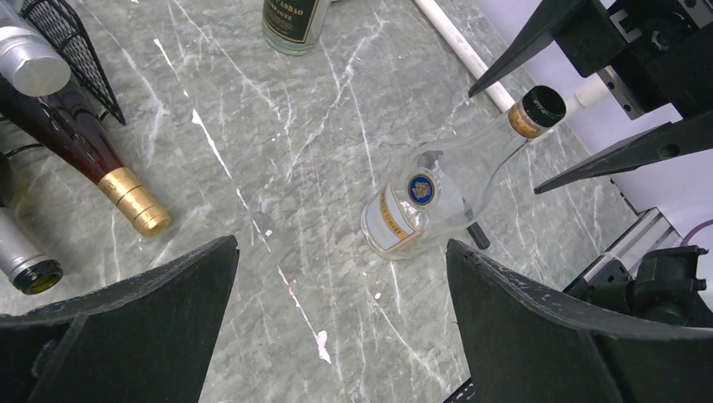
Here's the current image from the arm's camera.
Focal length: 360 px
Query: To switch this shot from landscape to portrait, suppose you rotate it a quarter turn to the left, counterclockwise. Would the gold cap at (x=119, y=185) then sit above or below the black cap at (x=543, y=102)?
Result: Below.
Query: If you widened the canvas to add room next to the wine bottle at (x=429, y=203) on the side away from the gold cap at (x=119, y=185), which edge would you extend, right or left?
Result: Right.
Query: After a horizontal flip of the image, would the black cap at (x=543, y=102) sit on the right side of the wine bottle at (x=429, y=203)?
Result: No.
